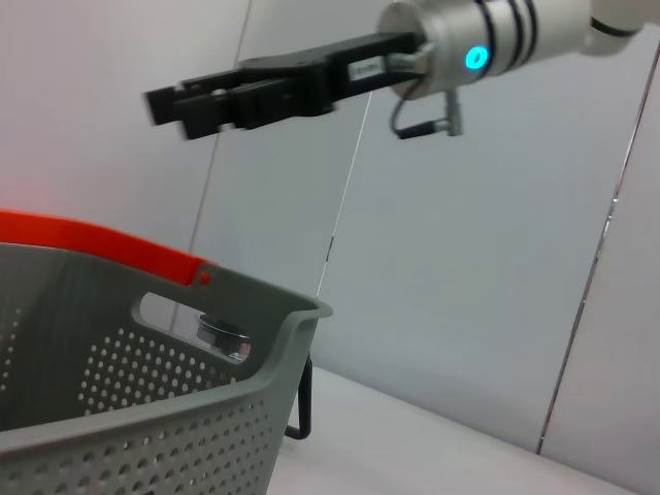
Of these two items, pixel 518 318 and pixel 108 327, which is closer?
pixel 108 327

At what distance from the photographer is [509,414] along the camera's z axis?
0.93 meters

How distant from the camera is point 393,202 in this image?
1.00 meters

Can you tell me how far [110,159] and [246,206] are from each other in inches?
8.96

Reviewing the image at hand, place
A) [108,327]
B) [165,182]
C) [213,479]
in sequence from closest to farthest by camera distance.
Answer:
[213,479], [108,327], [165,182]

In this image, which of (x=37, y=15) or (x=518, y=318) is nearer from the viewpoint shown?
(x=37, y=15)

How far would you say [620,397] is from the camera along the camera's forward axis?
0.87 metres

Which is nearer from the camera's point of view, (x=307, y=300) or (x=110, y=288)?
(x=307, y=300)

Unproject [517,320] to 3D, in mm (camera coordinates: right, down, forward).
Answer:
(284, 101, 926)

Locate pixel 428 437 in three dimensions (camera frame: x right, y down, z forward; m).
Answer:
(0.137, 0.244, 0.827)

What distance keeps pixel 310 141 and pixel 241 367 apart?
1.565 ft

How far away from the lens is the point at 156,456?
0.28 meters

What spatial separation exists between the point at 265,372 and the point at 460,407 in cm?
68.2

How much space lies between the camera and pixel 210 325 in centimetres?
63.1

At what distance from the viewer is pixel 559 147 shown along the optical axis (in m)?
0.91

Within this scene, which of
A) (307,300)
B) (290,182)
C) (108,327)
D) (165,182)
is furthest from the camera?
(290,182)

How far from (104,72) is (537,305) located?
666 mm

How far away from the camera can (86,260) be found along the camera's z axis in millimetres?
506

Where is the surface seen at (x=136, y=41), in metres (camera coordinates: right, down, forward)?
(-0.163, -0.183, 0.551)

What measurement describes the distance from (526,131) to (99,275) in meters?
0.67

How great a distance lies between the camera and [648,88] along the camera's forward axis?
0.87 m

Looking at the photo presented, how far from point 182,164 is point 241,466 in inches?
14.60

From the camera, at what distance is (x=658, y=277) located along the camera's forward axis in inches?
33.70
